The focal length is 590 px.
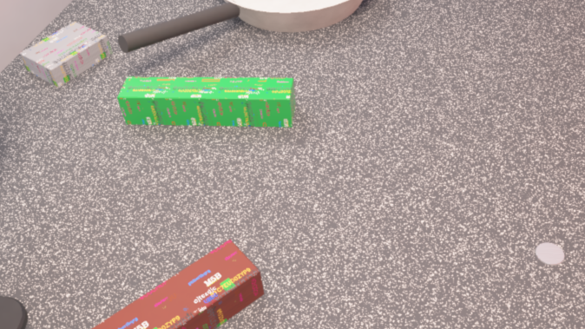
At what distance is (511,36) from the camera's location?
0.767 m

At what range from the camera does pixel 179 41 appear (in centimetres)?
81.3

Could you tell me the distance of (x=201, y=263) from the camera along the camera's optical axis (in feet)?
1.647

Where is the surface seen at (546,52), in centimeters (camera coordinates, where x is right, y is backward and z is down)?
(31.4, -73.7, -13.8)

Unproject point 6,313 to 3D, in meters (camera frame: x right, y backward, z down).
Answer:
(-0.246, -0.511, 0.128)

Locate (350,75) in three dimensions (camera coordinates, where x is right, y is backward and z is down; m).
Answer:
(0.071, -0.732, -0.110)

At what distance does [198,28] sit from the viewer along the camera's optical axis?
29.76 inches

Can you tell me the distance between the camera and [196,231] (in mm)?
574

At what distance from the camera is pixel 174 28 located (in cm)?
72.9

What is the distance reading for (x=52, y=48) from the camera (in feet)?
2.524

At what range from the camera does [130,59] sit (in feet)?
2.590

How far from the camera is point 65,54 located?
2.483ft
